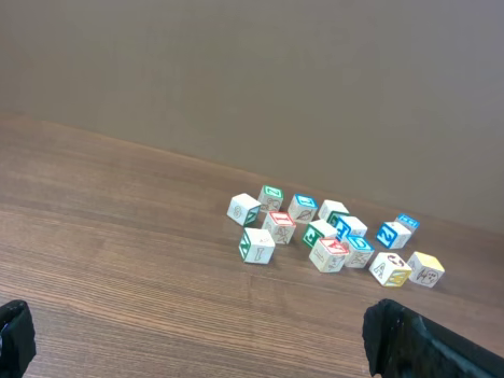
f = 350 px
### I need the width of the blue-edged cube located at (394, 235). Measure in mm. Tell me briefly.
42 mm

### Width across the cat cube located at (390, 269), please. Measure in mm. Tell me briefly.
About 42 mm, judging by the image.

### check: width of the white wooden cube located at (243, 208) < 25 mm?
no

